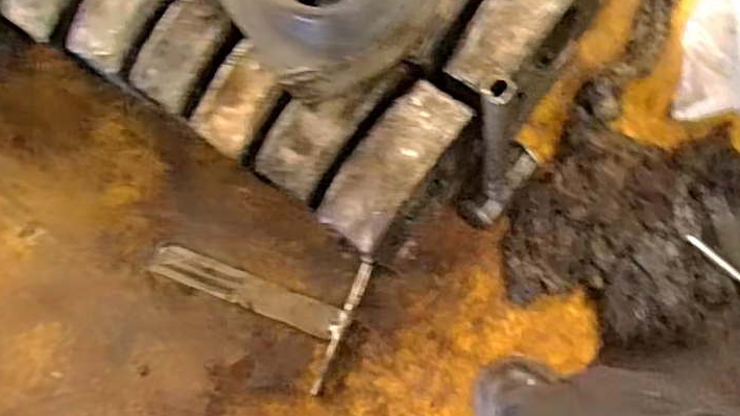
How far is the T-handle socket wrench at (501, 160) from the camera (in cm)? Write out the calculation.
Edges: (506, 80), (488, 225)
Actual size parallel to the image plane ≈ 14.5 cm
Size in the image = √((506 - 488)² + (225 - 80)²) = 146 px
Focal length ≈ 640 px
Depth = focal length · actual size / size in the image = 640 · 14.5 / 146 = 63.6 cm
